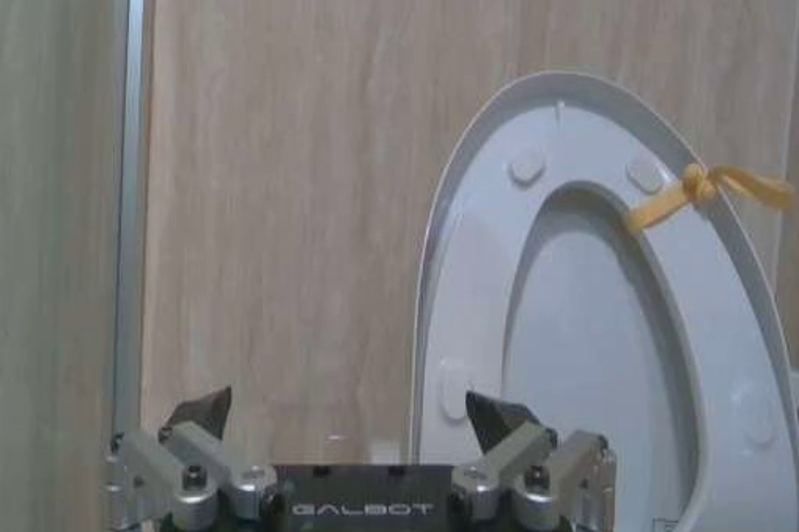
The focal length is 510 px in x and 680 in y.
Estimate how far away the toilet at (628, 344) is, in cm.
50.3
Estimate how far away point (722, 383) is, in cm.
49.7
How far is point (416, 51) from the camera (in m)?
0.82
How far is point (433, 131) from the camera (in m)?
0.82
